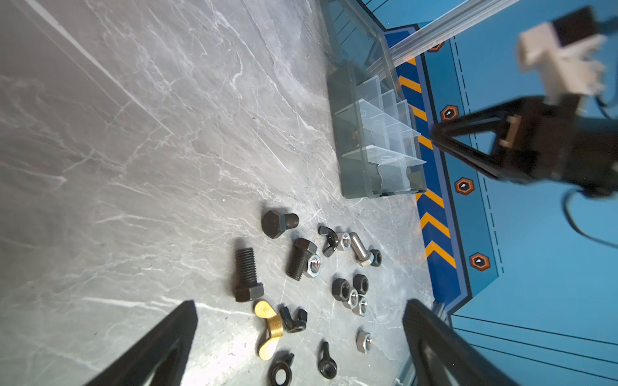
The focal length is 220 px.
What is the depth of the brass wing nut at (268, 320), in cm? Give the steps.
True size ≈ 5.2 cm
Opposite edges: (267, 301), (272, 356)
Apparent size = √((272 − 267)² + (356 − 301)²) = 55 px
Distance = focal length × true size / apparent size = 220 × 5.2 / 55 = 20.8 cm
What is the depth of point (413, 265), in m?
0.522
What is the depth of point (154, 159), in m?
0.161
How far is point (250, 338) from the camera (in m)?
0.196
